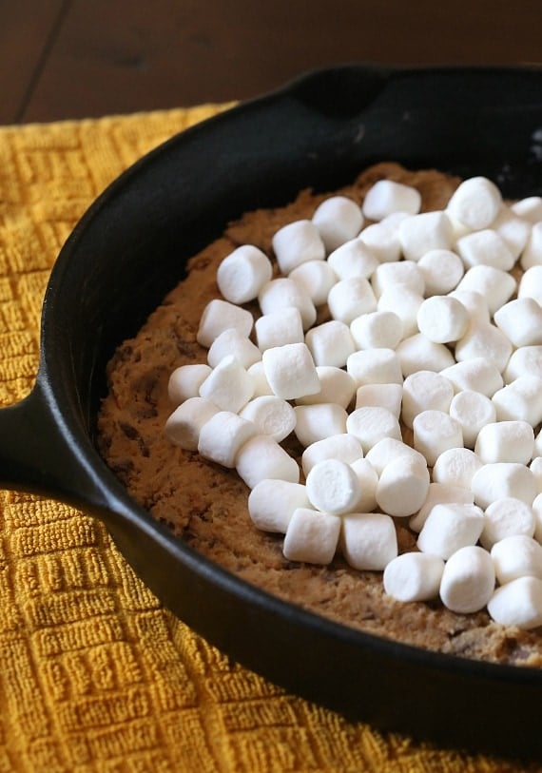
| the mini marshmallow located at <503, 483> size along longest axis | 1.4 cm |
| the mini marshmallow located at <503, 483> distance from viewpoint | 35.8 cm |
